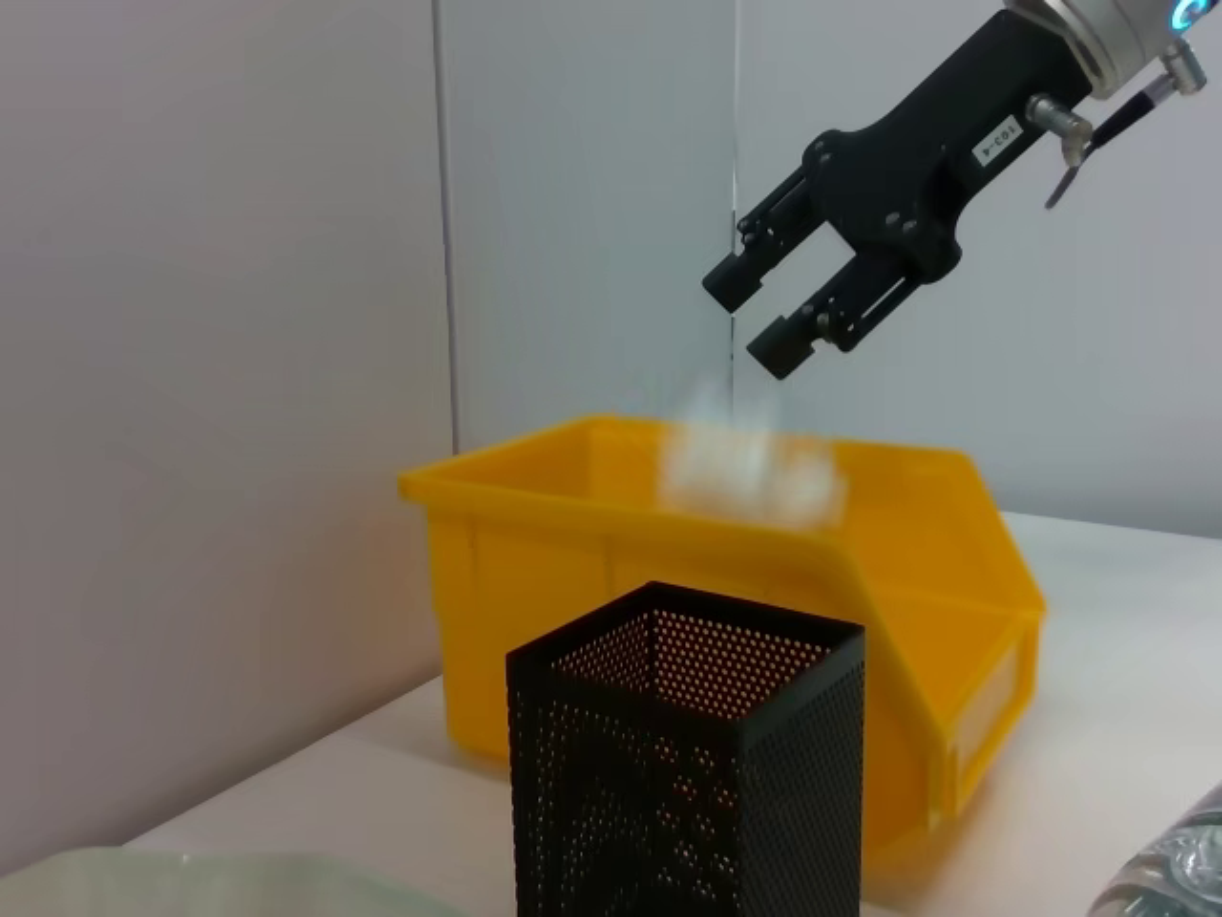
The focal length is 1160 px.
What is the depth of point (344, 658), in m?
0.506
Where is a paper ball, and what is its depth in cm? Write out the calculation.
Position in the image: (749, 469)
Opposite edges: (664, 446), (838, 472)
Apparent size = √((838 − 664)² + (472 − 446)²) = 176 px
True size ≈ 7.9 cm
Depth = focal length × true size ÷ apparent size = 1160 × 7.9 ÷ 176 = 52.1 cm
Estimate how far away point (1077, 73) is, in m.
0.340
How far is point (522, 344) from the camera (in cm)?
60.5
